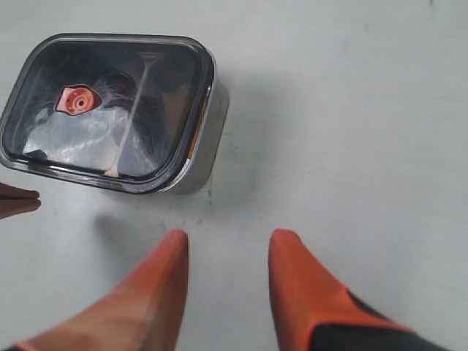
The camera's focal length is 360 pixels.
**Question:** left or right of the jaws: the lid at (103, 112)
**Answer:** To line up with the lid at (103, 112), the gripper must shift left.

**Question:** Along the approach axis only, how far from the fingertips to the lid at (103, 112)?
**Answer:** Depth-wise, along the approach, the lid at (103, 112) lies in front of the fingers by 21.5 cm.

